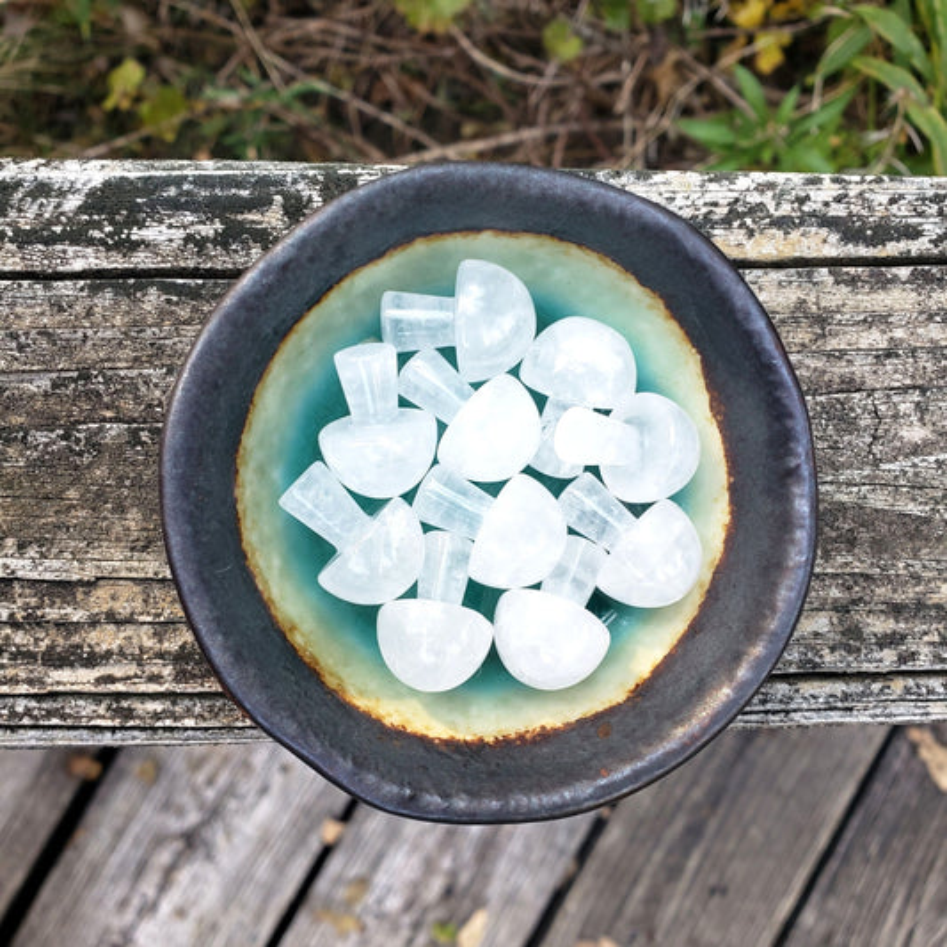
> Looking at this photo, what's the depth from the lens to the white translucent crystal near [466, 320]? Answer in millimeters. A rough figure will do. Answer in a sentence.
The scene depth at the white translucent crystal near [466, 320] is 299 millimetres.
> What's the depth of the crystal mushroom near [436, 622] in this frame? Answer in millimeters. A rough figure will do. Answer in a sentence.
The estimated depth of the crystal mushroom near [436, 622] from the camera is 293 millimetres.
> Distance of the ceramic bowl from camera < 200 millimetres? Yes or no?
no
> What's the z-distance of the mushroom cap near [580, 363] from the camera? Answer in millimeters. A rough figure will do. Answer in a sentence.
The distance between the lens and the mushroom cap near [580, 363] is 301 millimetres.
